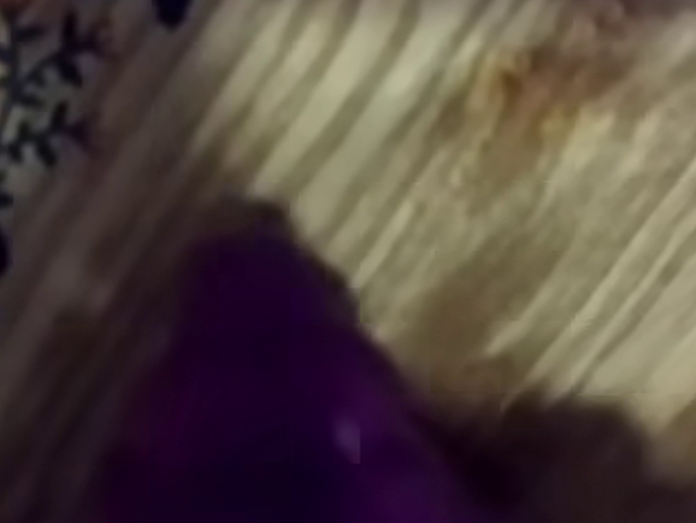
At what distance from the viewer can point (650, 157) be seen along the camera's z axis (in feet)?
0.382

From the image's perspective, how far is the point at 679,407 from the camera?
12.7cm

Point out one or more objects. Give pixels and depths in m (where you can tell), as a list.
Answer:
- grapes (312, 519)
- board (688, 231): 0.119 m

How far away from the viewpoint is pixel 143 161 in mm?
117

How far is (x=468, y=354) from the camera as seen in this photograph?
0.124m

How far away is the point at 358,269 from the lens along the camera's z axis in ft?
0.395

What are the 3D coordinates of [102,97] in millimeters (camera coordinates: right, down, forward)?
(-34, -23, 115)

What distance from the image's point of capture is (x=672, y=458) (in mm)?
129

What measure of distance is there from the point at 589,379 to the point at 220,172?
63 mm

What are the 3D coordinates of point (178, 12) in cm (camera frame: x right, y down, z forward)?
(-2.3, -3.4, 11.2)

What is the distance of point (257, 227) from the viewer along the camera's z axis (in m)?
0.119

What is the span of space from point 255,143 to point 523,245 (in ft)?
0.132

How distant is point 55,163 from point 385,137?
0.047m

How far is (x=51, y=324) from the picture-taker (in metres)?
0.123
